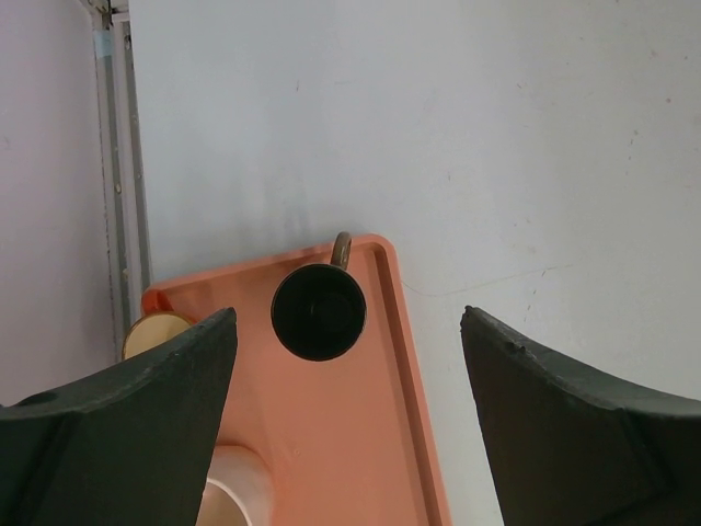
Q1. Would the hand remain short of the mug at x=320, y=309 following a 83 millimetres forward move along its axis? Yes or no?
A1. Yes.

Q2. Does the orange tray at x=340, y=427 lie closer than 590 millimetres to the tips of the claw? Yes or no?
A2. Yes.

Q3. how far sideways is the mug at x=320, y=309 from the tool tip
A3. 27 millimetres to the left.

